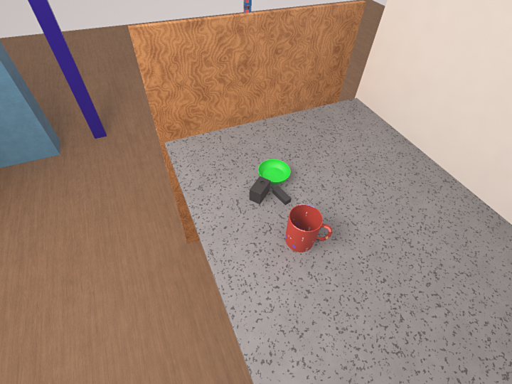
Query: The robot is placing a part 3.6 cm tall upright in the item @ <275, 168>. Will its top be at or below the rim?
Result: no
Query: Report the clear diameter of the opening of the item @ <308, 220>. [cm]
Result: about 8.3 cm
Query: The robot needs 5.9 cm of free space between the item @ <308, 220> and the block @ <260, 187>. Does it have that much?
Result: yes
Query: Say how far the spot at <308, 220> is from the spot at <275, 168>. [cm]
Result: about 26.5 cm
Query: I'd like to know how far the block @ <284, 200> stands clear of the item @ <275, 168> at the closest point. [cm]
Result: about 0.8 cm
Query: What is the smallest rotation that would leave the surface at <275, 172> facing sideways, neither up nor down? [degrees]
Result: about 90°
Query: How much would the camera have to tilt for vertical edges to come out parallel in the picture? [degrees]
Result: about 49°
